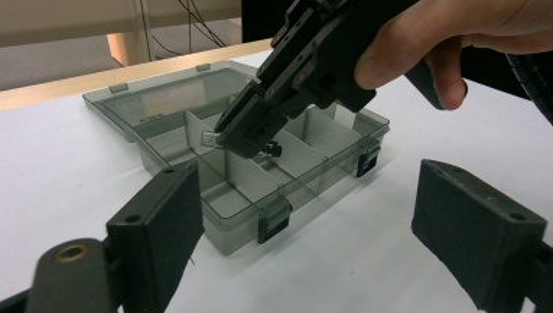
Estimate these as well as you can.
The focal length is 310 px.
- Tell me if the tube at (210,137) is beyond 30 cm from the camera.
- No
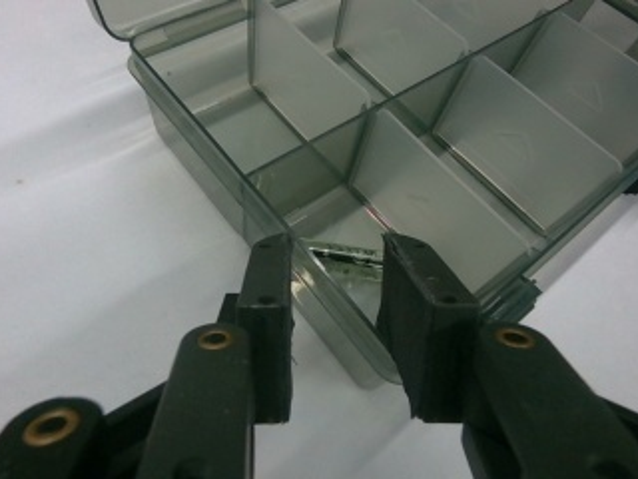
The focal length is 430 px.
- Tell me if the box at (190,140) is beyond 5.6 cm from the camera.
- Yes
